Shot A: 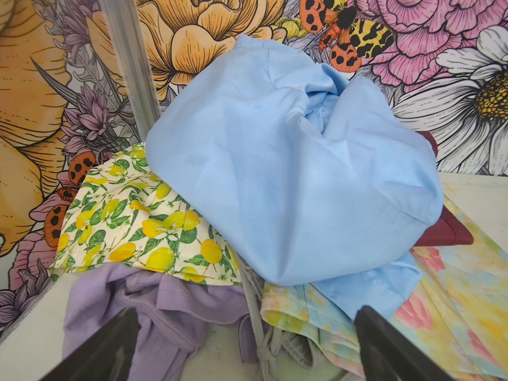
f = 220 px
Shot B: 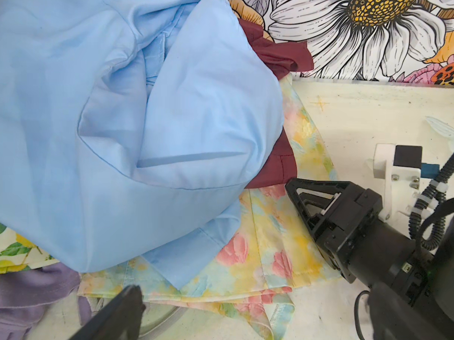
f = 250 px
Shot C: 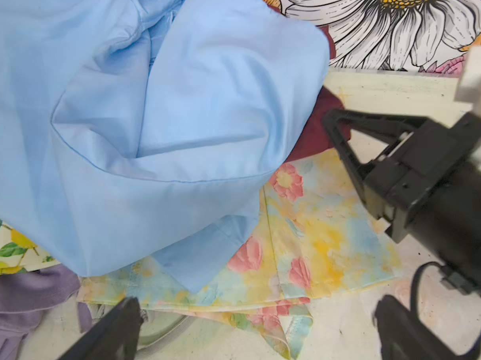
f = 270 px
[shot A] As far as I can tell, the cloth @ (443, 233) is 23.1 cm from the camera.
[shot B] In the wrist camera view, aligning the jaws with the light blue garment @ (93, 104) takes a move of 11.6 cm to the left and 3.8 cm up.
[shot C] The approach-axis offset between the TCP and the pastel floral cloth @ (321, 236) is 16.5 cm.
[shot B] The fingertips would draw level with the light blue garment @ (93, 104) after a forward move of 11.9 cm.
